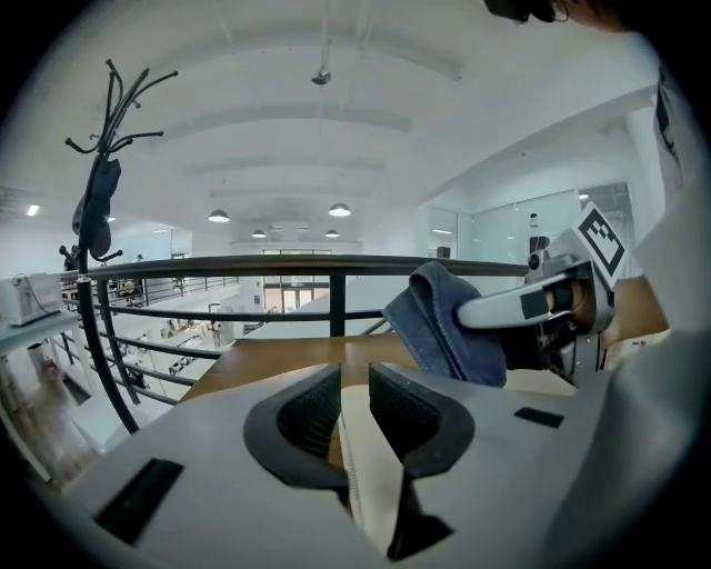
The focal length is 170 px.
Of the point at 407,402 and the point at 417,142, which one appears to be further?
the point at 417,142

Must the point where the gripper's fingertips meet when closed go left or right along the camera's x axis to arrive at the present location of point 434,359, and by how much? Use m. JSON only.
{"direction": "right", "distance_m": 0.056}

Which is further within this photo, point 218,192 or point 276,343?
point 218,192

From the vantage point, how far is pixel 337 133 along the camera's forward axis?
10.374 ft

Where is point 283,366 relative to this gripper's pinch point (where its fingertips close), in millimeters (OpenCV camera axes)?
(-198, 160, 278)

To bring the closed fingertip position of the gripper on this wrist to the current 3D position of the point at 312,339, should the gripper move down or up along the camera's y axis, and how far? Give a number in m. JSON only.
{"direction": "down", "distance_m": 0.140}

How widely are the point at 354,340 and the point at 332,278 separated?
9.51 inches

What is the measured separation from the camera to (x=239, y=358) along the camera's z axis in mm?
393

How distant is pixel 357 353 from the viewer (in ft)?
1.542

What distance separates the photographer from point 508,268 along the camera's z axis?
0.801 m

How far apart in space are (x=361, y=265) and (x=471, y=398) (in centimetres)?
54.6

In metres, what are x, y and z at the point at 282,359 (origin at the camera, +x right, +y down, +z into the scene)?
(-0.205, 0.209, 0.417)

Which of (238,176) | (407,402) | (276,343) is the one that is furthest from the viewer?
(238,176)

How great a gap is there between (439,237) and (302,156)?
4506 millimetres

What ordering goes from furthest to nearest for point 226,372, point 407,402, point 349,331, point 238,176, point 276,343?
point 238,176 > point 349,331 > point 276,343 > point 226,372 > point 407,402

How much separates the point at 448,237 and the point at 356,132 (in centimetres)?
383.6

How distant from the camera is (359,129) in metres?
3.069

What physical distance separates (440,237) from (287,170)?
5.005 meters

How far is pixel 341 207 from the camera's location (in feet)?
17.107

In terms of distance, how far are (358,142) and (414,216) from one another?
242.4 cm

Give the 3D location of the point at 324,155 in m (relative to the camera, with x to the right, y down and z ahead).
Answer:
(-0.865, -3.436, 3.797)

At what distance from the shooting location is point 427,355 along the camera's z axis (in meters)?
0.128

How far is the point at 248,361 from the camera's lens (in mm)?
386

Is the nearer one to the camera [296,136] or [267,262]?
[267,262]

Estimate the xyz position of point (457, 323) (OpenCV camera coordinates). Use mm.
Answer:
(90, 37, 136)

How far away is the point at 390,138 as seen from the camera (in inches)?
129.63

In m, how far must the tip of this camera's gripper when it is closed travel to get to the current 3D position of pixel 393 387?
0.034
